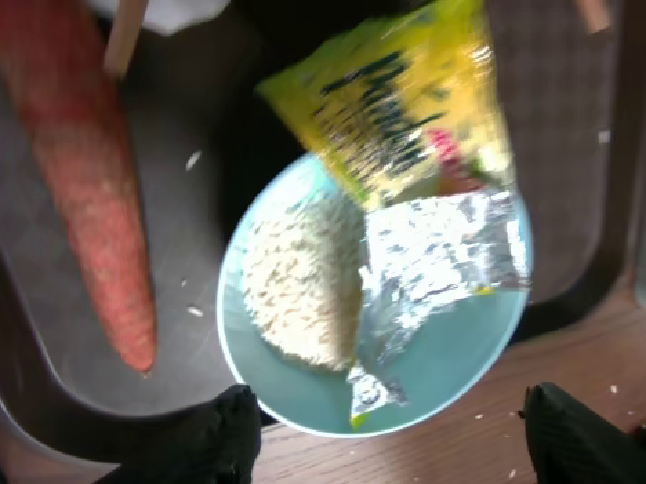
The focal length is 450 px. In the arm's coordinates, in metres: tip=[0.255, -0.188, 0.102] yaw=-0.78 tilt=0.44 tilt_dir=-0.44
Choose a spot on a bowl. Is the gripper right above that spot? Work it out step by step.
Bowl: at (457, 345)
Going straight down, the gripper lands at: (289, 263)
Gap right in the image: about 0.067 m
Gap up in the image: about -0.039 m
Image right, in the arm's axes = (cos(yaw), sin(yaw)) = (cos(-0.78), sin(-0.78)) = (0.711, -0.703)
Image up, in the arm's axes = (-sin(yaw), cos(yaw)) = (0.703, 0.711)
Move = gap right * image right + gap up * image up = 0.067 * (0.711, -0.703) + (-0.039) * (0.703, 0.711) = (0.020, -0.075) m
Target = tip + move = (0.255, -0.188) + (0.020, -0.075) = (0.275, -0.263) m
Distance to move = sqrt(0.020^2 + (-0.075)^2) = 0.078 m
Lined up (within 0.02 m)? 0.078 >= 0.02, so no
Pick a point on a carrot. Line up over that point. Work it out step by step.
Carrot: at (46, 36)
Going straight down, the gripper lands at: (289, 263)
Gap right in the image: about -0.063 m
Gap up in the image: about 0.079 m
Image right, in the arm's axes = (cos(yaw), sin(yaw)) = (cos(-0.78), sin(-0.78)) = (0.711, -0.703)
Image up, in the arm's axes = (-sin(yaw), cos(yaw)) = (0.703, 0.711)
Move = gap right * image right + gap up * image up = -0.063 * (0.711, -0.703) + 0.079 * (0.703, 0.711) = (0.011, 0.100) m
Target = tip + move = (0.255, -0.188) + (0.011, 0.100) = (0.266, -0.088) m
Distance to move = sqrt(0.011^2 + 0.100^2) = 0.101 m
Lined up before the move (within 0.02 m)? 0.101 >= 0.02, so no
